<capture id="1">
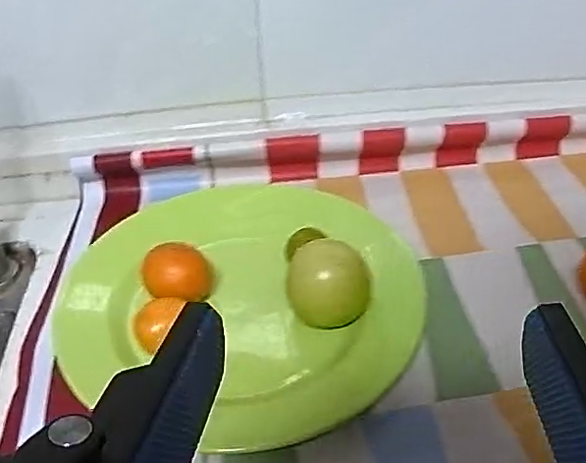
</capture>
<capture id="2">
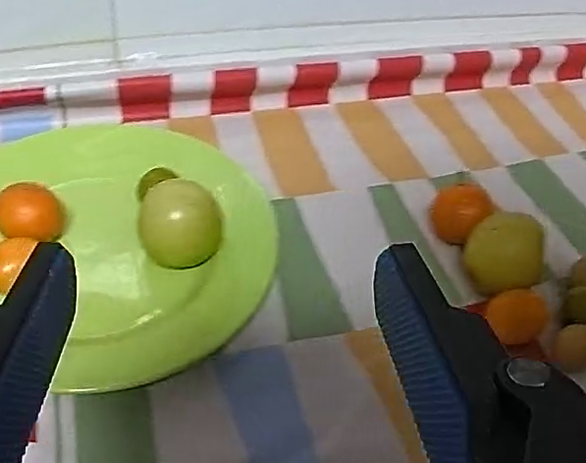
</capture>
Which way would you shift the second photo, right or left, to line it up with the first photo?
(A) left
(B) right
(B)
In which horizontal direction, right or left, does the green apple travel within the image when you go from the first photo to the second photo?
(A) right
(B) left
(B)
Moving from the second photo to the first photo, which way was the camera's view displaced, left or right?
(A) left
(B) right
(A)
